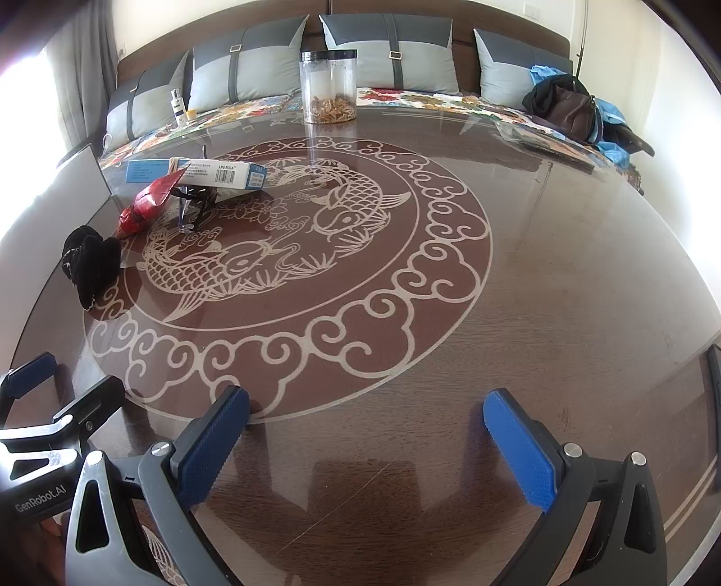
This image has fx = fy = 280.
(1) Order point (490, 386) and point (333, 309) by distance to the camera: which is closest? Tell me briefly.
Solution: Closer: point (490, 386)
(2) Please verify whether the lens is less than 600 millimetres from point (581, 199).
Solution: Yes.
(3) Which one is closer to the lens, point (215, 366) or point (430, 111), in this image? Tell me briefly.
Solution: Going with point (215, 366).
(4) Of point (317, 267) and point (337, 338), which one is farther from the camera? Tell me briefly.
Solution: Point (317, 267) is farther.
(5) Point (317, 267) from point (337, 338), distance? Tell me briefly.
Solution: 50 millimetres or so.
